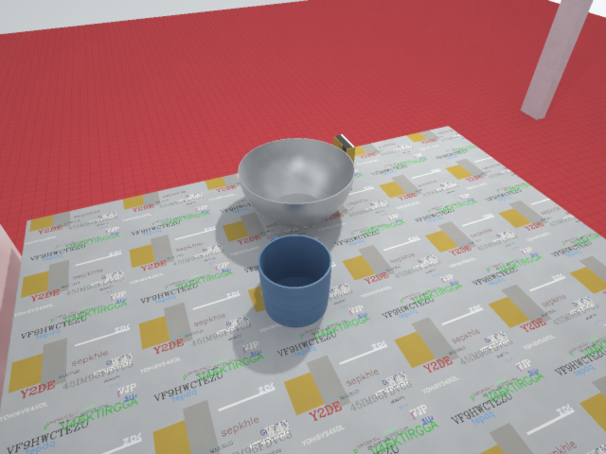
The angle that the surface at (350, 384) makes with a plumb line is 90 degrees.
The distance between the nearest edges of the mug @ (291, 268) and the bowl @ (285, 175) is 2.0 inches.
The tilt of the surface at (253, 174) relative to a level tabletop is 67 degrees.
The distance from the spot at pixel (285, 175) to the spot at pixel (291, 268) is 9.3 inches.
